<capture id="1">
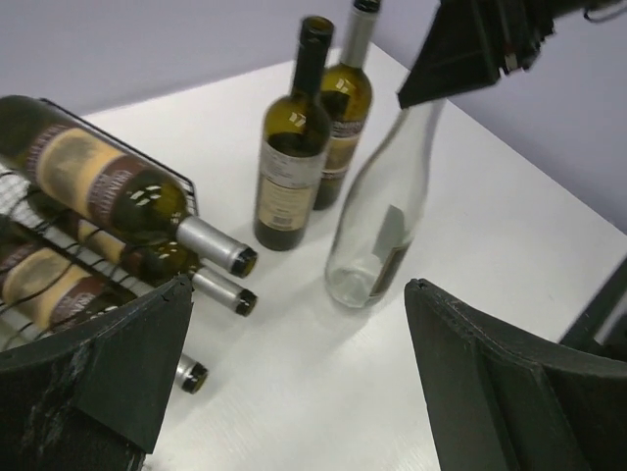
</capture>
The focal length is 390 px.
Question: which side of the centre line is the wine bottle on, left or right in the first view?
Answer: left

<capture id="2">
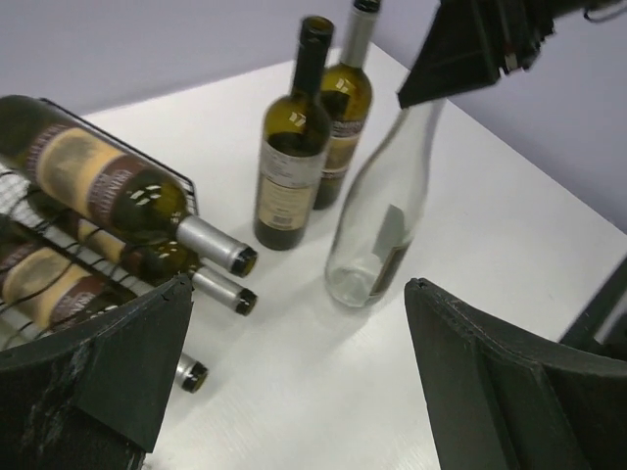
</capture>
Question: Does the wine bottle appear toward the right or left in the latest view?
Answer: left

